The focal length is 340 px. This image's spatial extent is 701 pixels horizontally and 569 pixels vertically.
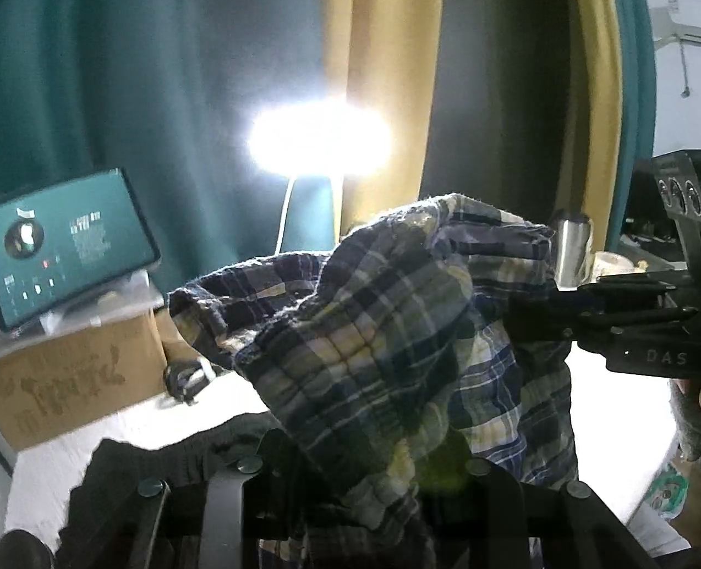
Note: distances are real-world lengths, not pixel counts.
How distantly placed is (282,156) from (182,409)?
345 millimetres

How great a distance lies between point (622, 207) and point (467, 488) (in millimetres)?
1272

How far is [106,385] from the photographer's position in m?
0.30

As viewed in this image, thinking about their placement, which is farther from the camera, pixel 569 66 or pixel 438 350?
pixel 569 66

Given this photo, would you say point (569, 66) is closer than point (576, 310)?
No

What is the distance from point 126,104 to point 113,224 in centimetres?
16.6

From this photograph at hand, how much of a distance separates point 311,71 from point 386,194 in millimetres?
291

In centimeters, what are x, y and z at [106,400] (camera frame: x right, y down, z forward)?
(-28.7, 12.6, 30.1)

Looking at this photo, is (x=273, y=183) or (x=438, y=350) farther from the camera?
(x=273, y=183)

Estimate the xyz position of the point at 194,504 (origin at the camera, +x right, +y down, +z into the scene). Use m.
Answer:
(-0.037, 0.050, 0.060)

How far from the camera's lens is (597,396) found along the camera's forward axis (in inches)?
13.01

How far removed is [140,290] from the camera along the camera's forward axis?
327 mm

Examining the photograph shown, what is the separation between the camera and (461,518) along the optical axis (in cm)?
5.8

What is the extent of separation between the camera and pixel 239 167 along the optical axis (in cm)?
43.9

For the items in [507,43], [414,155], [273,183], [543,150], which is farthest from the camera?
[543,150]

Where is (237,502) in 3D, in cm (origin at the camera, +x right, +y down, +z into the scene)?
(-2.5, 4.5, 5.8)

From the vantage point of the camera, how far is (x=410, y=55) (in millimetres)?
489

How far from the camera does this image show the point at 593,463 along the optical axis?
24.2 cm

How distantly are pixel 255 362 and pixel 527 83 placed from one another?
107.7 centimetres

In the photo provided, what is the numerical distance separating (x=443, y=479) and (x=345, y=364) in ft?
0.12

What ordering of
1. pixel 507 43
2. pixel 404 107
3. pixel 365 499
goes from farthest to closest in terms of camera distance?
pixel 507 43, pixel 404 107, pixel 365 499

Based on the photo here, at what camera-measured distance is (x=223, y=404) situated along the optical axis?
0.35 metres

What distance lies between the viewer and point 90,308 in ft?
0.92
